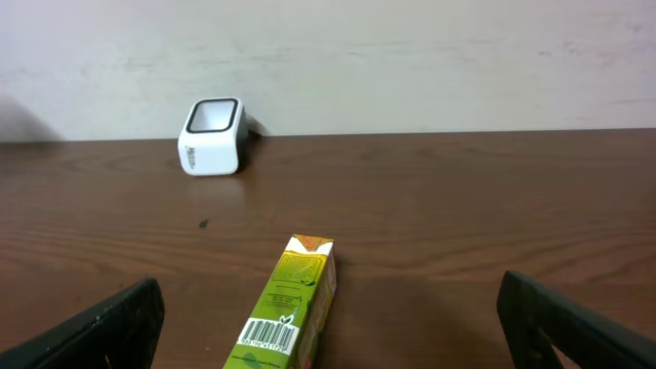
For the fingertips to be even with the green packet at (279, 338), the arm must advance 0.072 m.
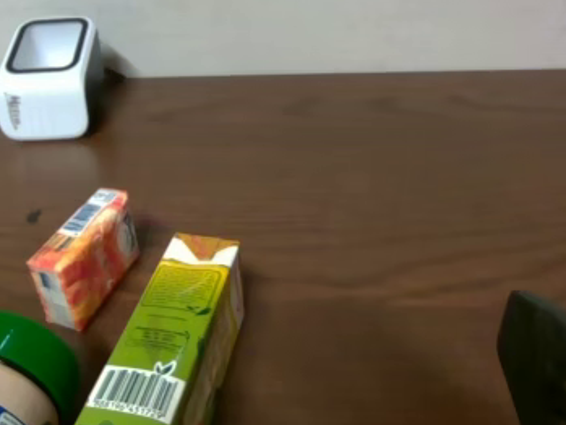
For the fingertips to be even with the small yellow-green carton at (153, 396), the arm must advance 0.074 m.
